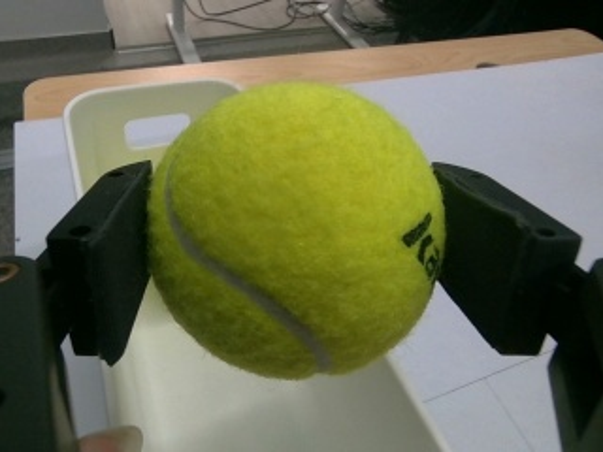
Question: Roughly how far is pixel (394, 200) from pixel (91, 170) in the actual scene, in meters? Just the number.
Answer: 0.216

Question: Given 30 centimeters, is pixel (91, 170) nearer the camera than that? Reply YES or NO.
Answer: YES

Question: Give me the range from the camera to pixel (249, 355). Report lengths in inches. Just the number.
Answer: 2.8

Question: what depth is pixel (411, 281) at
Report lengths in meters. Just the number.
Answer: 0.068

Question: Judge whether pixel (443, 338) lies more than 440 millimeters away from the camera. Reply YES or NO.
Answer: NO

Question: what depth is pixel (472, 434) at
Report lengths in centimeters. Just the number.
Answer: 23.0

